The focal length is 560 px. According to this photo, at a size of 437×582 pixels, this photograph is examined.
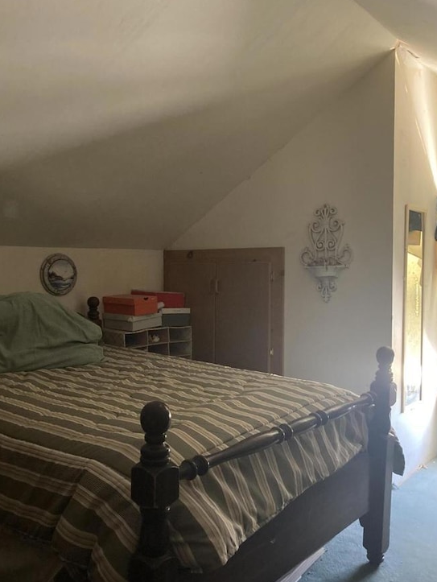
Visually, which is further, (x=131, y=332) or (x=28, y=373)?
(x=131, y=332)

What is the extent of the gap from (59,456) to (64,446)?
5 centimetres

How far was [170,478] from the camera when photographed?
1.44 meters

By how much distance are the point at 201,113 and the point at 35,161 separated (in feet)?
2.99

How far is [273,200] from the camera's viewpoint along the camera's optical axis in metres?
3.76

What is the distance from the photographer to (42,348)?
2984 mm

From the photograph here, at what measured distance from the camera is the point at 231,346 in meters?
3.95

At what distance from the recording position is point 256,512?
68.5 inches

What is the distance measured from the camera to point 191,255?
13.8 ft

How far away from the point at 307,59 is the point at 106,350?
2013mm

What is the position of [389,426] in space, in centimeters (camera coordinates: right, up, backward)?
(75, -60, -249)

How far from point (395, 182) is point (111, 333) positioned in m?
2.02

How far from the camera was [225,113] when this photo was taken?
3.12 meters

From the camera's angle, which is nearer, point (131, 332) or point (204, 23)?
point (204, 23)

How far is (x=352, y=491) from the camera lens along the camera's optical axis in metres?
2.37

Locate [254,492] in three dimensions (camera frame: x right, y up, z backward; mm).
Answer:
(114, -633, -1771)

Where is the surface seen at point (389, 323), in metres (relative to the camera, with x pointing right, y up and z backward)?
(0.98, -0.18, -3.24)

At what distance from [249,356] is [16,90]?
227cm

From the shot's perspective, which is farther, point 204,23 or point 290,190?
point 290,190

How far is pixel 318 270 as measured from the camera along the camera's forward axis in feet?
11.4

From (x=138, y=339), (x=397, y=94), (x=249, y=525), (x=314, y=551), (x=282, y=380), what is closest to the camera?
(x=249, y=525)

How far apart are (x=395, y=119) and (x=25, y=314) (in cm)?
233

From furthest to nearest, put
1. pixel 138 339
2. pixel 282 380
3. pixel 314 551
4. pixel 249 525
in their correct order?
pixel 138 339, pixel 282 380, pixel 314 551, pixel 249 525
